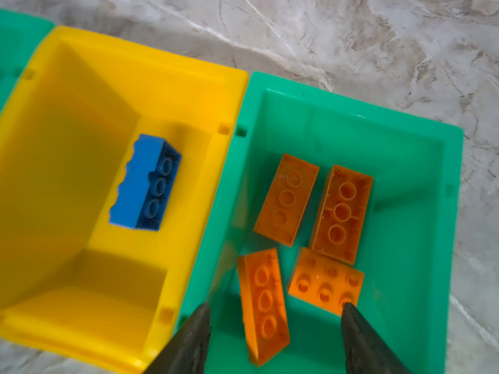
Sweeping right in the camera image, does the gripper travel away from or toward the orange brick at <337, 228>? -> toward
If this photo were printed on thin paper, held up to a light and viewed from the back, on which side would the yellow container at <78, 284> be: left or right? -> right
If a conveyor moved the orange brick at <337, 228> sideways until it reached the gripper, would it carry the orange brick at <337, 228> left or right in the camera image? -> left
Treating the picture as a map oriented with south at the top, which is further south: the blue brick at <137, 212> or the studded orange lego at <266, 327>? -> the blue brick
